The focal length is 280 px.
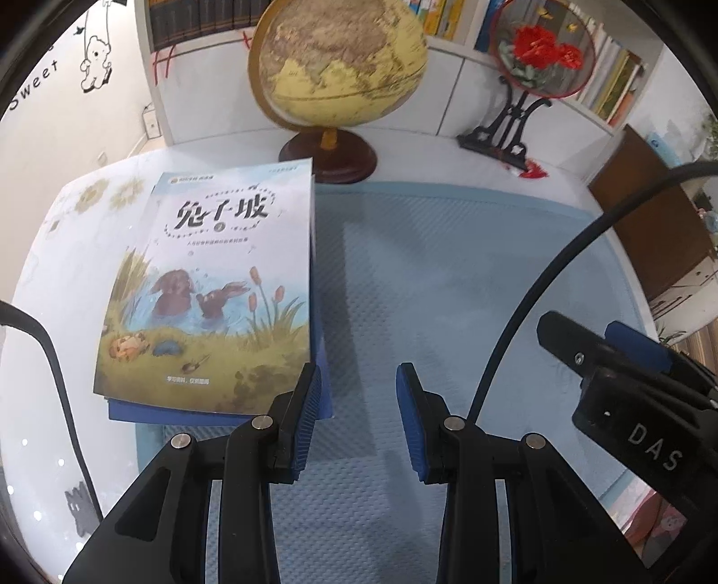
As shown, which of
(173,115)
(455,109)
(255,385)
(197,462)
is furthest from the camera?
(455,109)

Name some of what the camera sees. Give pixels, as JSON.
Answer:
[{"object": "yellow antique-style globe", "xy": [337, 59]}]

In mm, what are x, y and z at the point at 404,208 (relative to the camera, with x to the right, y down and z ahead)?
(56, -105, 304)

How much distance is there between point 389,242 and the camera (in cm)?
27.8

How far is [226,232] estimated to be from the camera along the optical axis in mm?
192

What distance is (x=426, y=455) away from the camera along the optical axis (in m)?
0.069

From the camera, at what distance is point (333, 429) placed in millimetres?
193

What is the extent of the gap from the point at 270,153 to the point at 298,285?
272 mm

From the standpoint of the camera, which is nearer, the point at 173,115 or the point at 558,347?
the point at 558,347

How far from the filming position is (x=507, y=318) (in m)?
0.258

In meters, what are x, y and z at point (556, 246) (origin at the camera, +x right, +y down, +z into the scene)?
(0.296, -0.078, 0.326)

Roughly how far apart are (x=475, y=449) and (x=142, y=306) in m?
0.210

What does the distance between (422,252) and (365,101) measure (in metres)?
0.162

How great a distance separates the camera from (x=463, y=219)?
312mm

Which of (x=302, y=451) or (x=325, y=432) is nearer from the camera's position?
(x=302, y=451)

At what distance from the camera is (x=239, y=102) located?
31.5 cm

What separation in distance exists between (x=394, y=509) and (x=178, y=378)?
0.600 feet

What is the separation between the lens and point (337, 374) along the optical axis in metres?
0.212
